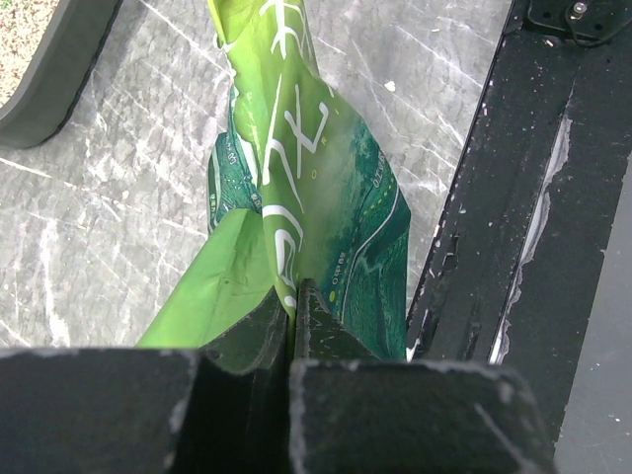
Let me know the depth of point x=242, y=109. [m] 0.161 m
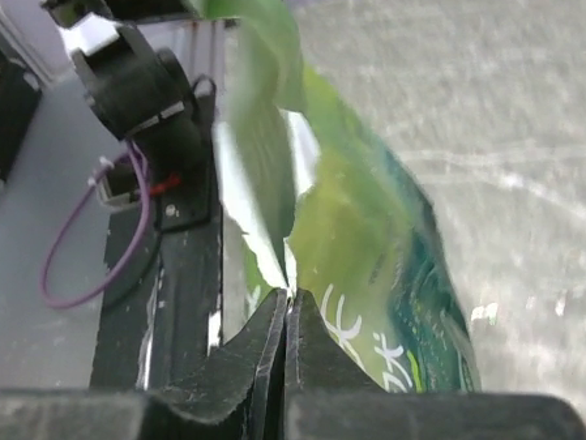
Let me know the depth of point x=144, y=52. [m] 0.458 m
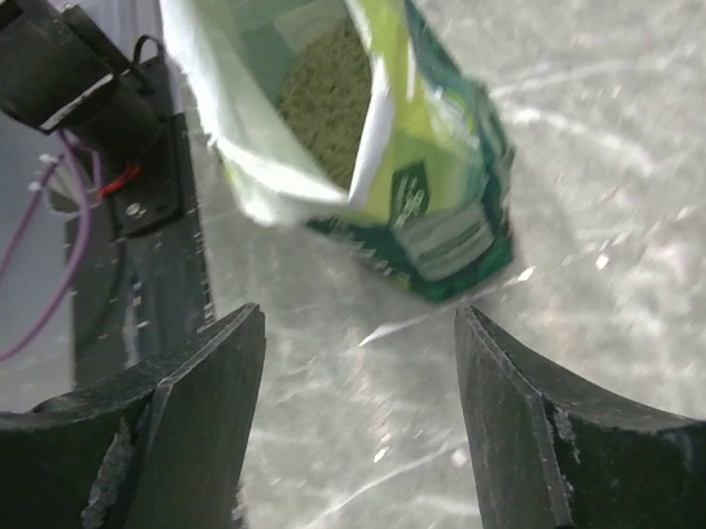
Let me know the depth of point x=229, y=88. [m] 0.152 m
